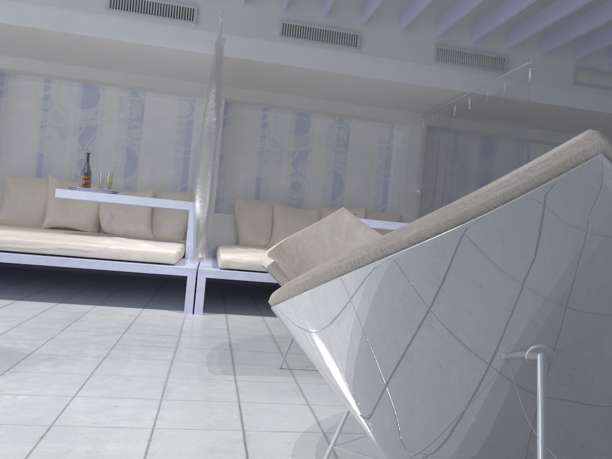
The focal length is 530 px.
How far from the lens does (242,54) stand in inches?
176

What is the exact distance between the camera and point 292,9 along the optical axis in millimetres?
4531

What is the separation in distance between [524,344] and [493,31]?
15.7ft

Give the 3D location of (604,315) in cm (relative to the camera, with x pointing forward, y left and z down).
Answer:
(70, -39, 11)

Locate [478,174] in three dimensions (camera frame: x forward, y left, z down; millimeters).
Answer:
(4439, -1444, -463)

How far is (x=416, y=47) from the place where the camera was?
473 centimetres

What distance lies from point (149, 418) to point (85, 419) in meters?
0.18

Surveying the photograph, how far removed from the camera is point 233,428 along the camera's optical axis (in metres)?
1.58

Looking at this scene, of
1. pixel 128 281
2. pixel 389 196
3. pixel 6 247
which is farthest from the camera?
pixel 389 196

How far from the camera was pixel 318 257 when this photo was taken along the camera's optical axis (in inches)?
110

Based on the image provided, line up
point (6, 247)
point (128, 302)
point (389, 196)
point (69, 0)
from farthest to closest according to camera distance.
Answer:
point (389, 196) → point (69, 0) → point (128, 302) → point (6, 247)

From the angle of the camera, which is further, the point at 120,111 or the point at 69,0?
the point at 120,111

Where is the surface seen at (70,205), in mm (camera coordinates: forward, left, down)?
(5035, 2240, -230)

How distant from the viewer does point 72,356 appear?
2.19m

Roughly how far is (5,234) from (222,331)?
165cm

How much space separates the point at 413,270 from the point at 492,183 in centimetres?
16

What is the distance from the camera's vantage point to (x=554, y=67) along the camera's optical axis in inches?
196

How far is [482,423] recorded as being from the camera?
2.71ft

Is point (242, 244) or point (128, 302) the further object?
point (242, 244)

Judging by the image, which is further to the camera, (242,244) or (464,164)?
(242,244)

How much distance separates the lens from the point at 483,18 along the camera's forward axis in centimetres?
484

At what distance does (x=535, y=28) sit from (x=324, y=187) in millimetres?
2528

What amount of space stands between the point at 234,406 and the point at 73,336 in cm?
117
